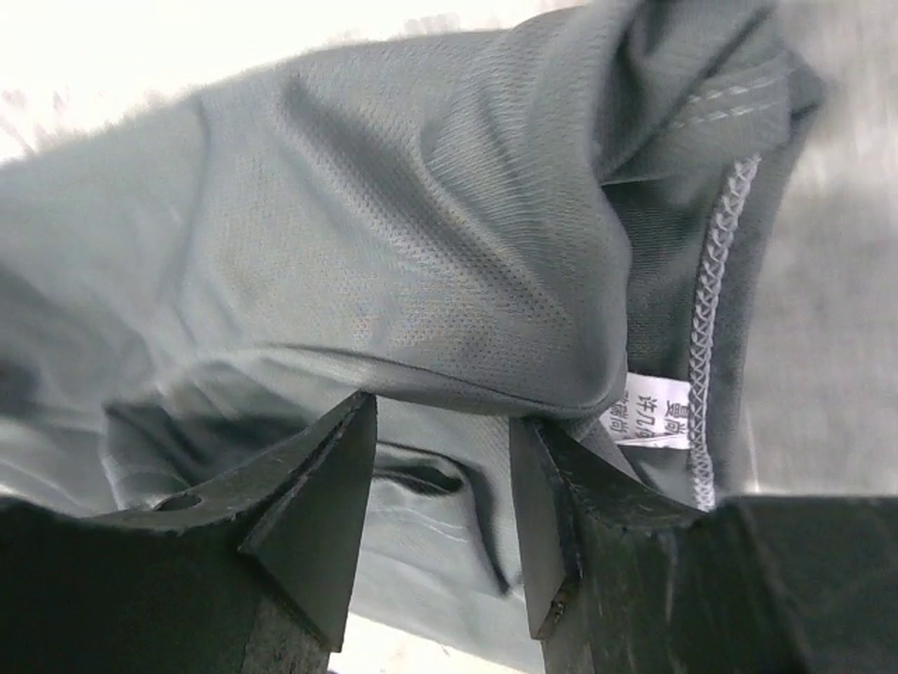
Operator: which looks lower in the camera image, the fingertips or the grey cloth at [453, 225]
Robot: The fingertips
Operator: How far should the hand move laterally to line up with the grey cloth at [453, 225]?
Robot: Right 0.4 cm
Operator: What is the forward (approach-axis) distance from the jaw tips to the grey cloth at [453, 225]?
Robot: 0.8 cm
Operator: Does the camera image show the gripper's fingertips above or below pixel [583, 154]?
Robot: Below
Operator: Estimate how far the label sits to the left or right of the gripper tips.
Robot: Right 5.0 cm
